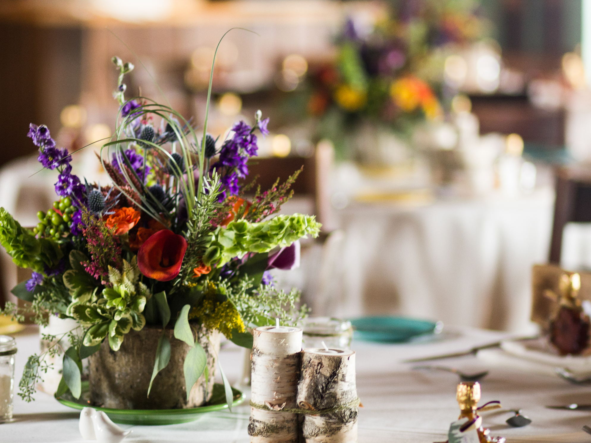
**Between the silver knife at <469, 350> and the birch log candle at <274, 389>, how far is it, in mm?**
About 555 mm

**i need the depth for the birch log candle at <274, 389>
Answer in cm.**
About 132.8 cm

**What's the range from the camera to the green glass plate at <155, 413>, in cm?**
About 139.7 cm

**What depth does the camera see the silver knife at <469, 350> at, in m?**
About 1.797 m

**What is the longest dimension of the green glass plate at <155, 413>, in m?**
About 0.210 m

